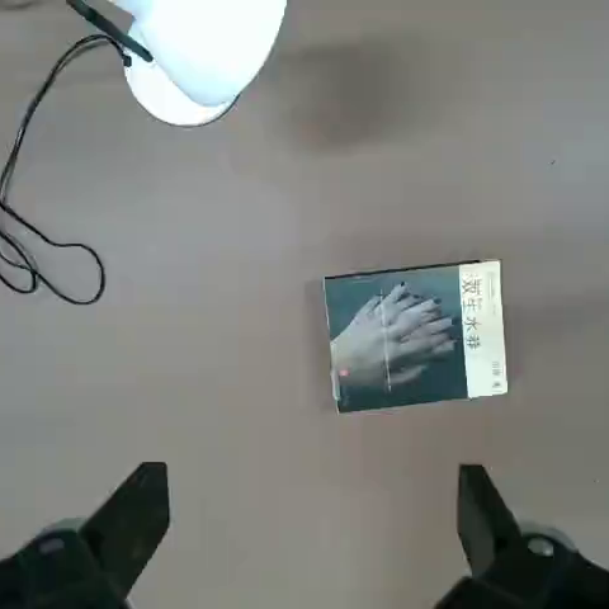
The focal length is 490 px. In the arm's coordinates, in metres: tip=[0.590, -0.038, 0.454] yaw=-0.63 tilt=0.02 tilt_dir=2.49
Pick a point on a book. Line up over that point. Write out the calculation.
Book: pixel (414, 333)
Spot straight below the gripper: (348, 309)
Offset right in the image ≈ 0.078 m
Offset up in the image ≈ -0.029 m
Image right, in the arm's axes = (cos(yaw), sin(yaw)) = (cos(-0.63), sin(-0.63)) = (0.808, -0.589)
Image up, in the arm's axes = (-sin(yaw), cos(yaw)) = (0.589, 0.808)
Move = offset right × image right + offset up × image up = 0.078 × (0.808, -0.589) + (-0.029) × (0.589, 0.808) = (0.046, -0.069) m
Target = tip + move = (0.590, -0.038) + (0.046, -0.069) = (0.636, -0.107) m
Length of the move = √(0.046² + (-0.069)²) = 0.083 m
Lined up before moving (within 0.02 m)? 0.083 ≥ 0.02, so no
